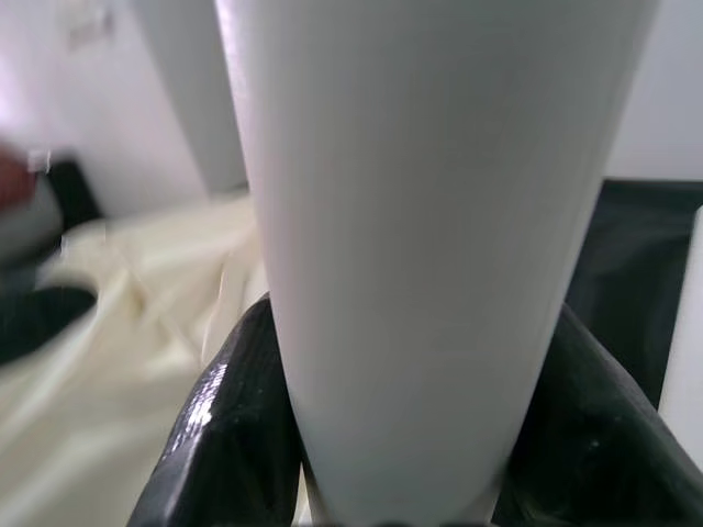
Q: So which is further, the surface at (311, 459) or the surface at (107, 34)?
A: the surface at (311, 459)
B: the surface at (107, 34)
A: B
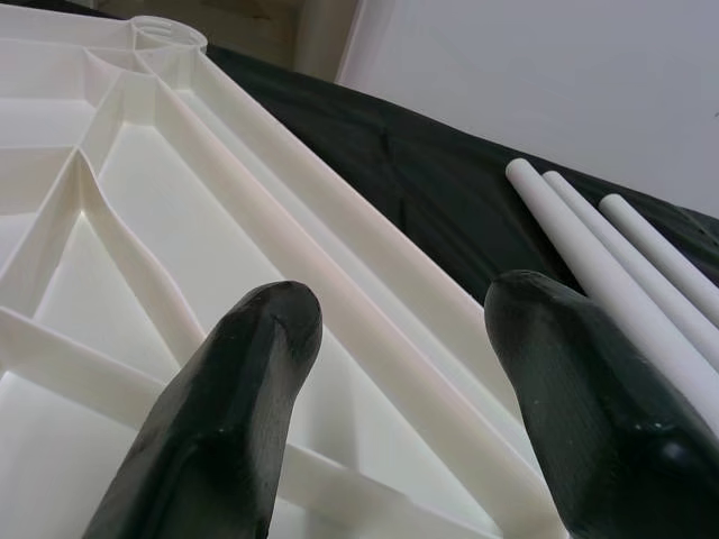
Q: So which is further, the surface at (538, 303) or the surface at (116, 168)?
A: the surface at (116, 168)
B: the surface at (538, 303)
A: A
